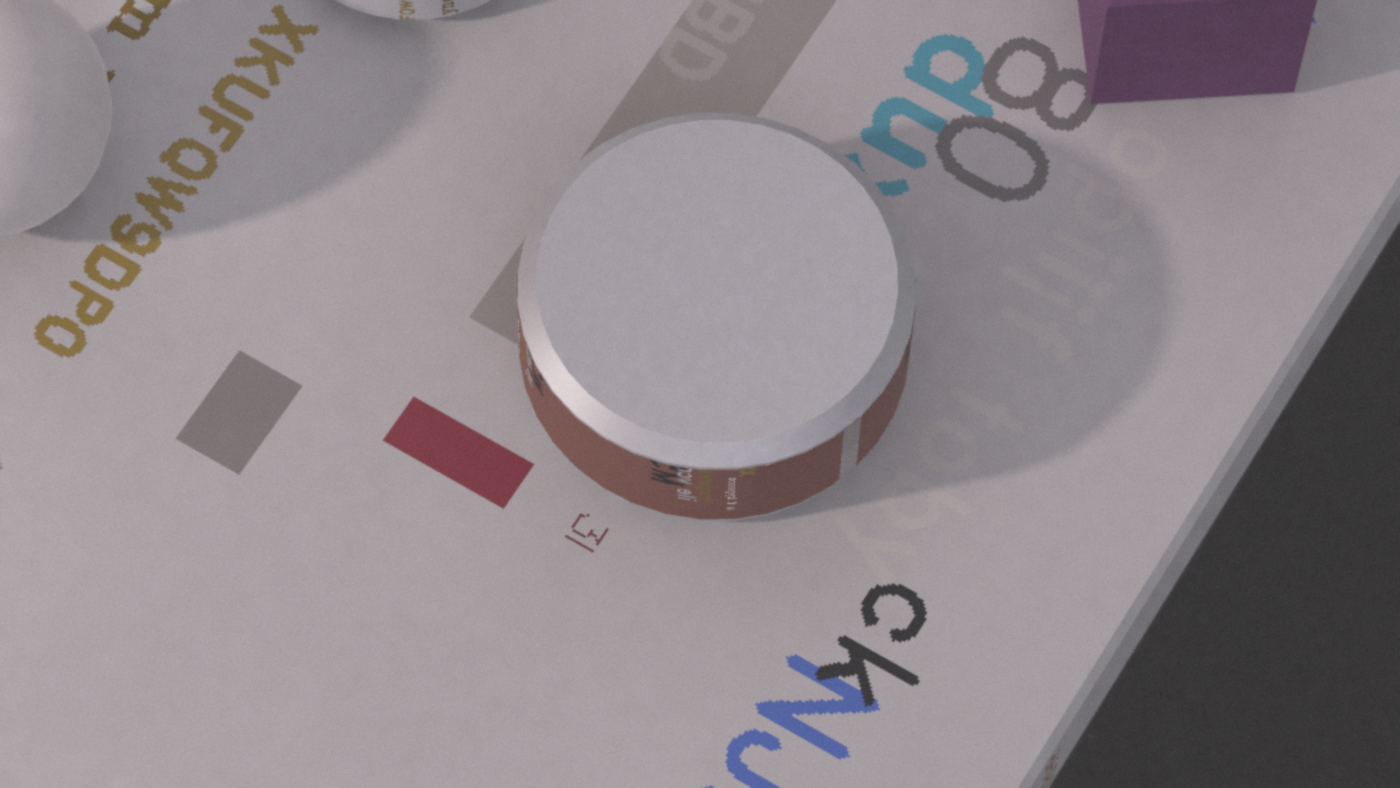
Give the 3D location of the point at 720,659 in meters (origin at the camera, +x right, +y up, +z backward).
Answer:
(0.004, -0.056, -1.088)

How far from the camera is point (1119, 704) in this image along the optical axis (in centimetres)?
183.5

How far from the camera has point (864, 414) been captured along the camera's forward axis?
3.545 ft

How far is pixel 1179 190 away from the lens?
3.735 feet

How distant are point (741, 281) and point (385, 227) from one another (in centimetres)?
9.0

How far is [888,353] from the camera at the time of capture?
3.550ft

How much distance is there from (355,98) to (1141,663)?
2.472ft

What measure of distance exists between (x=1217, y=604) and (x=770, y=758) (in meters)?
0.79

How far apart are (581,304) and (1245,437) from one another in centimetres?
14.9

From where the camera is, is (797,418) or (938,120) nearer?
(797,418)

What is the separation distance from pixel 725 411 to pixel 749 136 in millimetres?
66

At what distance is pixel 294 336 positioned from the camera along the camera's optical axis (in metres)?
1.12

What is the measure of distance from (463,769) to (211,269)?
131 millimetres

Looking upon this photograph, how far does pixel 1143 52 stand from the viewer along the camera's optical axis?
3.695 ft

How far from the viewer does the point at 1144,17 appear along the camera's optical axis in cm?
111.2

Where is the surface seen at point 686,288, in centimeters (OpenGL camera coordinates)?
(-0.3, 2.2, -108.6)

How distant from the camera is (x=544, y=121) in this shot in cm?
114.3

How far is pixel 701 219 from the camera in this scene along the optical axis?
43.06 inches

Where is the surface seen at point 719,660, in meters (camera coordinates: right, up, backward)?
(0.004, -0.057, -1.087)
